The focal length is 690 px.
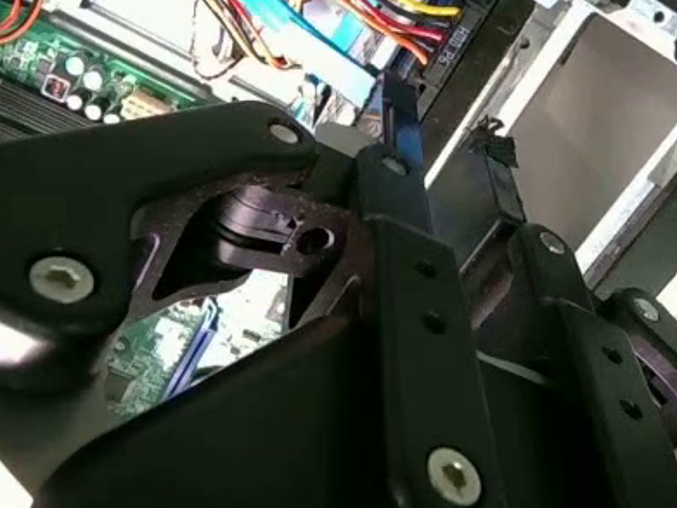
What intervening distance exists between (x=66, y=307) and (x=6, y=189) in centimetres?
1.8

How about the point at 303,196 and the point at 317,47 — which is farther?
the point at 317,47

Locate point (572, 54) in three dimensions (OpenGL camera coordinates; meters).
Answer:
(0.111, 0.094, -0.310)

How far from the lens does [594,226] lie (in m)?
0.203

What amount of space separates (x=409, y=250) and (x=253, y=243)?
0.027m

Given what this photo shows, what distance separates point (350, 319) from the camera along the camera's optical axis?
90mm

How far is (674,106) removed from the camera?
0.655 feet

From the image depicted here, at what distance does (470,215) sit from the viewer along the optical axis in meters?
0.139

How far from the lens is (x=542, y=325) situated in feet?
0.336

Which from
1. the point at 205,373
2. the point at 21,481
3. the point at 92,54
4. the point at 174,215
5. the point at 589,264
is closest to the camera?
the point at 21,481

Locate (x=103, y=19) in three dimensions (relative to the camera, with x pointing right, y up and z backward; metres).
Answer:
(-0.110, 0.110, -0.322)

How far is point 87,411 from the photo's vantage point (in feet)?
0.238

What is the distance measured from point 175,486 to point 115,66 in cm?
29.8

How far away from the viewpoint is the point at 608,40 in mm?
279

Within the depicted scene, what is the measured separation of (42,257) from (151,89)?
0.904 ft

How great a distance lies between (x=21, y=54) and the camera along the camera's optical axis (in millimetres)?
322

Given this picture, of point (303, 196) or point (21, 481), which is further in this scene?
point (303, 196)

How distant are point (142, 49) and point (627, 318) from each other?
10.97 inches

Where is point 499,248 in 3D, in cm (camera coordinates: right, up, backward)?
(3.1, 0.1, -13.0)

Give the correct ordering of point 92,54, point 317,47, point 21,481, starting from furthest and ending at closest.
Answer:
point 92,54, point 317,47, point 21,481

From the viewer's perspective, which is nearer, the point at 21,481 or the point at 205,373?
the point at 21,481

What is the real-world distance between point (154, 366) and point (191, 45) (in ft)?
0.629

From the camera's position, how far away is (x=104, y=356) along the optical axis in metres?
0.073
